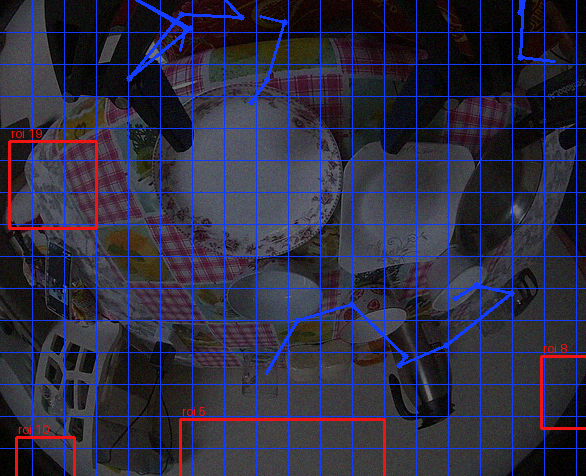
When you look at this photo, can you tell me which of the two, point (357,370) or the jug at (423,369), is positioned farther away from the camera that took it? Probably point (357,370).
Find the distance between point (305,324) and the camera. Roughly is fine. Roughly 390 mm from the viewpoint.
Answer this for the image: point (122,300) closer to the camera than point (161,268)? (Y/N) N
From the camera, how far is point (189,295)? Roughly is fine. Approximately 332 mm.
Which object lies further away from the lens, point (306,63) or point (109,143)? The farther one is point (109,143).
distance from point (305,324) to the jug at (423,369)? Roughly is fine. Close to 289 mm.
